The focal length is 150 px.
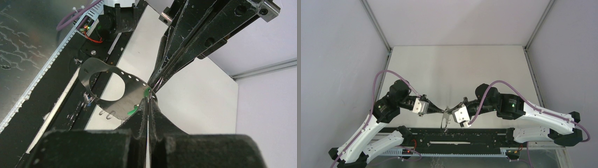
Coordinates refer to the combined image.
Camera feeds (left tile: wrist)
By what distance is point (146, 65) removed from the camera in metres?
0.562

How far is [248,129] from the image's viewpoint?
74.4 centimetres

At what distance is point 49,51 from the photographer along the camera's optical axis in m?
0.390

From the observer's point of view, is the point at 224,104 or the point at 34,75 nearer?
the point at 34,75

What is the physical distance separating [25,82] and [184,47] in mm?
385

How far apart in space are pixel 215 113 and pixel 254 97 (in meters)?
0.258

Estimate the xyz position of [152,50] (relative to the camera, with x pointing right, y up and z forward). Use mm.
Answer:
(9, 130, 593)

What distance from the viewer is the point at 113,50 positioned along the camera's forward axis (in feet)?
1.656

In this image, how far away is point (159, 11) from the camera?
710 millimetres

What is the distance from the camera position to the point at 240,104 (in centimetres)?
84.4

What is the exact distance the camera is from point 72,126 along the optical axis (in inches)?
15.30

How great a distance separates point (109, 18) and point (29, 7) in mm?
214

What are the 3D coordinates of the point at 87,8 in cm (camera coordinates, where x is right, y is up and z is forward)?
(-18.6, 22.6, 44.7)

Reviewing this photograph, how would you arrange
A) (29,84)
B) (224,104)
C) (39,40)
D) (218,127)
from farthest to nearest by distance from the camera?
(224,104), (218,127), (39,40), (29,84)

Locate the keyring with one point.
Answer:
(132, 112)

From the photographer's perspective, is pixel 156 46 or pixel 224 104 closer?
pixel 156 46

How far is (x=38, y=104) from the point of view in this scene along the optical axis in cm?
35.3

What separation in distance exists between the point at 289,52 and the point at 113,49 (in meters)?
0.787
